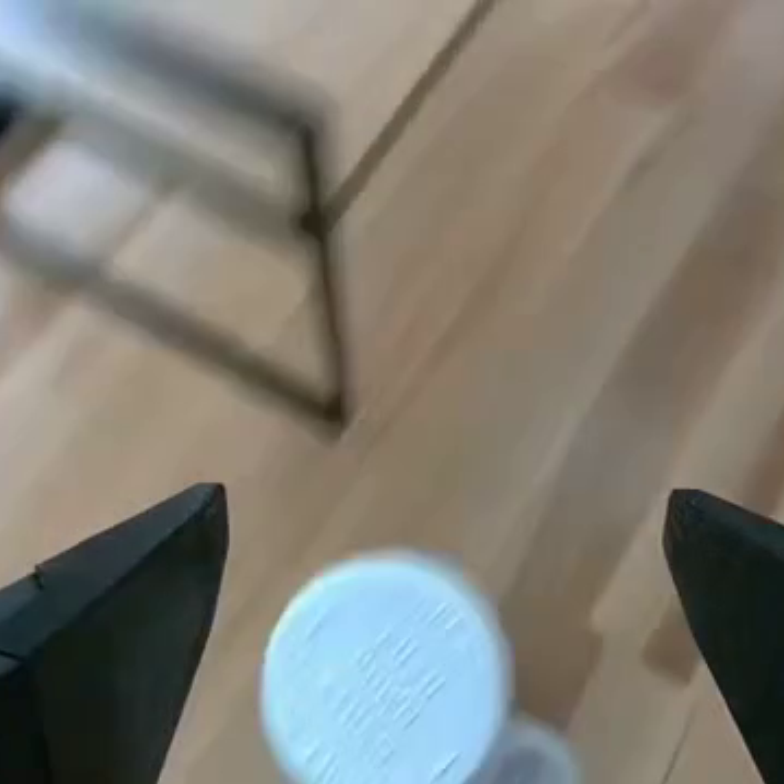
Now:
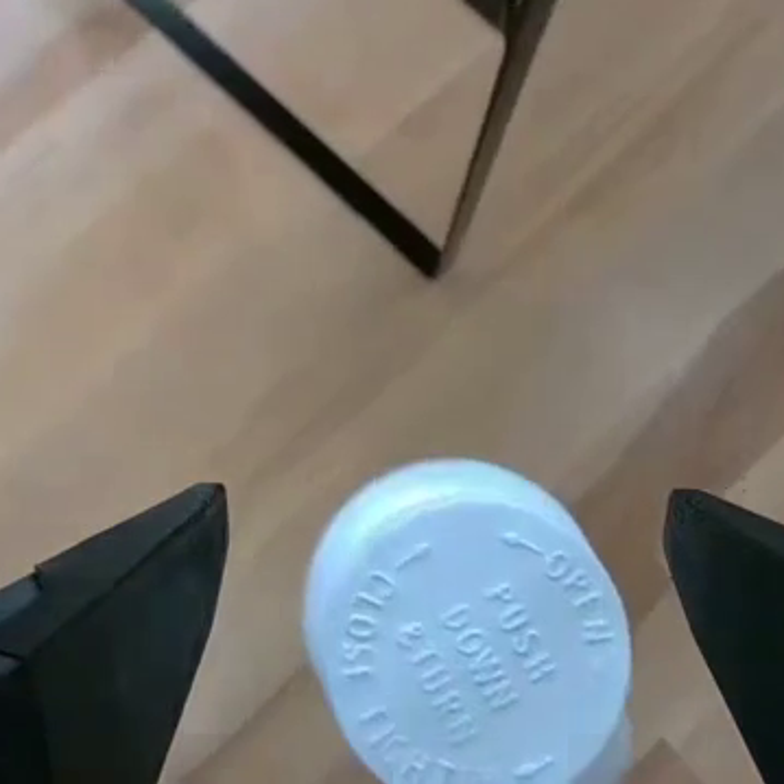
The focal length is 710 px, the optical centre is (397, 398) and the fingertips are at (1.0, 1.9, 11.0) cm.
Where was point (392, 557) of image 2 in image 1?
[310, 621]
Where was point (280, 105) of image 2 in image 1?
[192, 326]
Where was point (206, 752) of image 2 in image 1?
out of view
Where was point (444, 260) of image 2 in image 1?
[345, 420]
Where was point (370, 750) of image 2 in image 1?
[317, 778]
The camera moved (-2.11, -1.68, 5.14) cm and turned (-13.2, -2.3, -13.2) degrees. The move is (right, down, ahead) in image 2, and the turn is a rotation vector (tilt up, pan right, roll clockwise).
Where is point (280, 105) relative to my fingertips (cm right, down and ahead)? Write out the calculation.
Match in image 1: (192, 326)
Lens distortion: small
Corrected for the turn = (192, 326) rotated by (13.2, 2.3, 13.2) degrees = (253, 112)
Disparity in x = 253 - 280 = -27 px
Pixels from centre = 253 - 397 = -144 px
Depth = (focal length * move right - pixels from centre * move ahead) / disparity = (710 * (-2.11) - (-144) * 5.14) / (-27) = (-1498.1 - (-740.16)) / (-27) = -757.94 / (-27) = 28.1 cm
Right of the camera = (x - centre x) * depth / focal length = (280 - 397) * 28.1 / 710 = -4.6 cm
Down from the camera = (y - centre y) * depth / focal length = (105 - 398) * 28.1 / 710 = -11.6 cm
Offset = (right, down, depth) - fingertips = (-4.6, -11.6, 28.1) - (1.0, 1.9, 11.0) = (-5.6, -13.5, 17.1) cm
Between the fingers? no
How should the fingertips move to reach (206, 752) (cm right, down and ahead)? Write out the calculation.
Match in image 1: out of view, so can't triangulate
Depth by eye ~ 24.8 cm
Right of the camera = (x - centre x) * depth / focal length = (206 - 397) * 24.8 / 710 = -6.7 cm
Down from the camera = (y - centre y) * depth / focal length = (752 - 398) * 24.8 / 710 = 12.4 cm
Offset = (right, down, depth) - fingertips = (-6.7, 12.4, 24.8) - (1.0, 1.9, 11.0) = (-7.7, 10.5, 13.8) cm
Between the fingers? no
